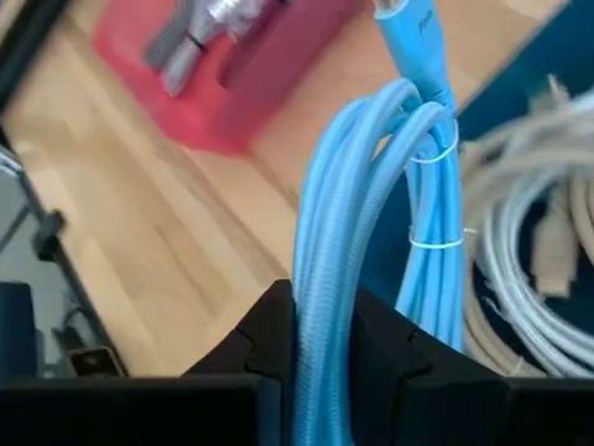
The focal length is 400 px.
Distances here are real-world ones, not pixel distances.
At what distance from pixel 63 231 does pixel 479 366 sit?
1.565ft

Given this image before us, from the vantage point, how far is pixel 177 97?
384mm

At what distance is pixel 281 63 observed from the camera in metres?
0.299

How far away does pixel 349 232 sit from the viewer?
85 millimetres

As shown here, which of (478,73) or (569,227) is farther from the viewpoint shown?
(478,73)

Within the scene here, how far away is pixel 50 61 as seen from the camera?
1.644 feet

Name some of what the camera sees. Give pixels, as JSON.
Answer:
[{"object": "bundled light-blue USB cable", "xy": [333, 236]}]

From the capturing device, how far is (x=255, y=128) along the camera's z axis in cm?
33.0

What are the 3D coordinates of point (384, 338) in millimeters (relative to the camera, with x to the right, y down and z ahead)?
(15, 20, 70)

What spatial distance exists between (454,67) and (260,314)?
25.9cm

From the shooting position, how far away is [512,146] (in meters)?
0.201

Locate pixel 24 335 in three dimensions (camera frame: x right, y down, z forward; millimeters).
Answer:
(-683, 281, 941)

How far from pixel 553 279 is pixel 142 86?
346 mm

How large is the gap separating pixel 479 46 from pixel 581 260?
6.01 inches

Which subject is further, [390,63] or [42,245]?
[42,245]

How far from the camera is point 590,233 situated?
0.622 feet

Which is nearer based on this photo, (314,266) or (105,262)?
(314,266)

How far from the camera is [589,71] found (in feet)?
0.735
